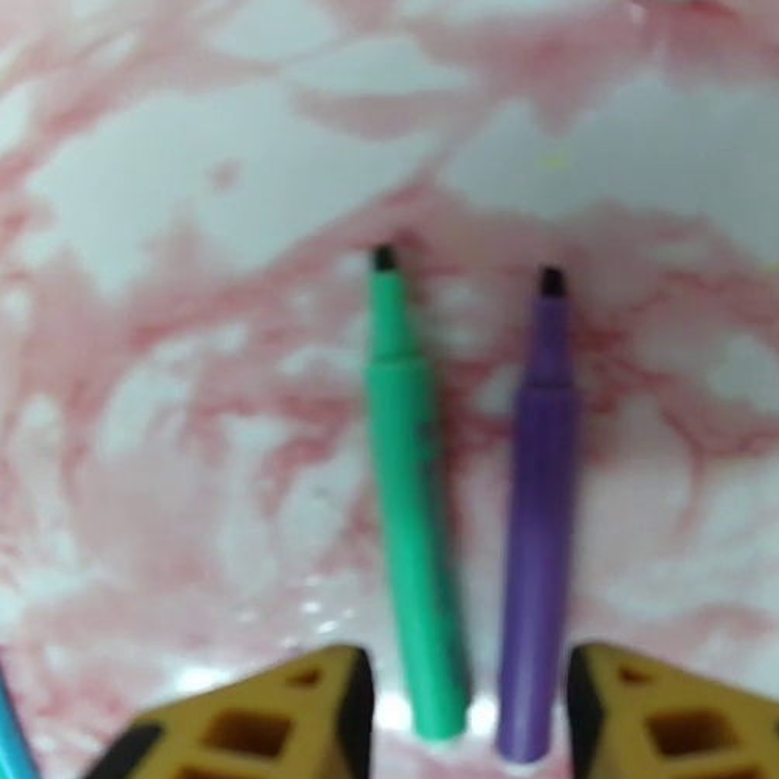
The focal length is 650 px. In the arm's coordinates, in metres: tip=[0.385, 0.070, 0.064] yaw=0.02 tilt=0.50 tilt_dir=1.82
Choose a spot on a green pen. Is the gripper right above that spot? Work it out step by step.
Green pen: at (412, 520)
Spot straight below the gripper: (511, 587)
Error right in the picture ≈ -0.022 m
Error up in the picture ≈ 0.015 m
Picture right, in the arm's axes = (cos(yaw), sin(yaw)) = (cos(0.02), sin(0.02)) = (1.000, 0.020)
Picture up, in the arm's axes = (-sin(yaw), cos(yaw)) = (-0.020, 1.000)
Move = error right × picture right + error up × picture up = -0.022 × (1.000, 0.020) + 0.015 × (-0.020, 1.000) = (-0.022, 0.015) m
Target = tip + move = (0.385, 0.070) + (-0.022, 0.015) = (0.363, 0.085) m
Distance to move = √((-0.022)² + 0.015²) = 0.027 m
Lined up (within 0.02 m)? 0.027 ≥ 0.02, so no
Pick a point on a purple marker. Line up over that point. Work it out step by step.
Purple marker: at (545, 416)
Spot straight below the gripper: (511, 587)
Error right in the picture ≈ 0.007 m
Error up in the picture ≈ 0.038 m
Picture right, in the arm's axes = (cos(yaw), sin(yaw)) = (cos(0.02), sin(0.02)) = (1.000, 0.020)
Picture up, in the arm's axes = (-sin(yaw), cos(yaw)) = (-0.020, 1.000)
Move = error right × picture right + error up × picture up = 0.007 × (1.000, 0.020) + 0.038 × (-0.020, 1.000) = (0.006, 0.038) m
Target = tip + move = (0.385, 0.070) + (0.006, 0.038) = (0.391, 0.108) m
Distance to move = √(0.006² + 0.038²) = 0.038 m
Lined up before moving (within 0.02 m)? 0.038 ≥ 0.02, so no
